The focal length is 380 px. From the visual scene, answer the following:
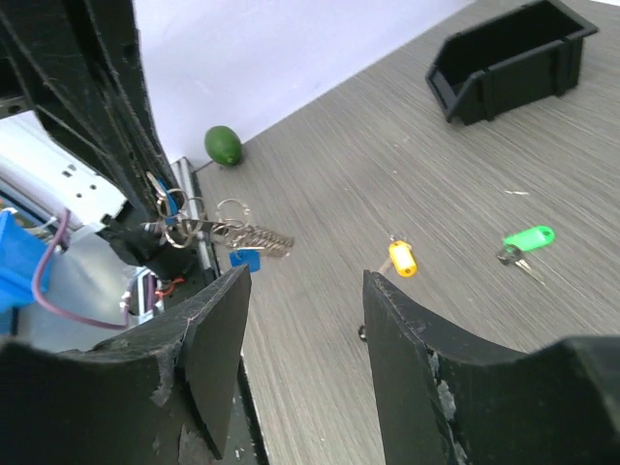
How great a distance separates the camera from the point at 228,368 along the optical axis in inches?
4.41

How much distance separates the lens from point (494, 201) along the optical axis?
0.436 m

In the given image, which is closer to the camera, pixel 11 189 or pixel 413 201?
pixel 413 201

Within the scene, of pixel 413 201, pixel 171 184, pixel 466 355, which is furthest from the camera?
pixel 413 201

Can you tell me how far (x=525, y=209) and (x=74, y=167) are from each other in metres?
0.509

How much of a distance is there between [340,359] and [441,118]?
0.378 metres

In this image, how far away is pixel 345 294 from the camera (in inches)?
17.37

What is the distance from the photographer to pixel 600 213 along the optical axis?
1.241 feet

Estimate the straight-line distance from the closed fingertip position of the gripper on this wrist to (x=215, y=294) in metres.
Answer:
0.047

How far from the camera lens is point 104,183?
0.445m

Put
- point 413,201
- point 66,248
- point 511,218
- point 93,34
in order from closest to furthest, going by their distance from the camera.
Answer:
point 93,34 < point 511,218 < point 413,201 < point 66,248

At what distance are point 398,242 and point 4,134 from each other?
1.475ft

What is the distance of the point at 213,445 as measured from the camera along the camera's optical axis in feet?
0.316

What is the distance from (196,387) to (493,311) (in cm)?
34.8

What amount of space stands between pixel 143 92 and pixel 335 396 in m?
0.318

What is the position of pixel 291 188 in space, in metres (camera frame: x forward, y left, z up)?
(0.599, 0.032, 0.069)

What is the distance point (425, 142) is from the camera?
54.0 centimetres

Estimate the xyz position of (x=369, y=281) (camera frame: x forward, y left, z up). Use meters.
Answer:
(0.127, -0.019, -0.016)

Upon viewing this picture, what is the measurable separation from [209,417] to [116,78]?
153 mm

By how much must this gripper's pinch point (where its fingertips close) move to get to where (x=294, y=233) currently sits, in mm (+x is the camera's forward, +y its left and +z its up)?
(386, 22, 15)

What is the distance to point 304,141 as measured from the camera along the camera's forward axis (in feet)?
2.175

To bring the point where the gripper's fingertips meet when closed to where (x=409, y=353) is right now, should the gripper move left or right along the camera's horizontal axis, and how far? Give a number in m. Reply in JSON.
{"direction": "right", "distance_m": 0.023}

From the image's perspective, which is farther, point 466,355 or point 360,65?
point 360,65

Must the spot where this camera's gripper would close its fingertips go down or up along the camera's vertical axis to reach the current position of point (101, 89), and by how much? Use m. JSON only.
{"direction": "up", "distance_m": 0.083}

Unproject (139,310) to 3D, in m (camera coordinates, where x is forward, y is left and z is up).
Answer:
(0.566, 0.257, -0.118)

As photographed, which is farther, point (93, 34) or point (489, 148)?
point (489, 148)

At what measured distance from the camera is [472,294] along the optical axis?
381 millimetres
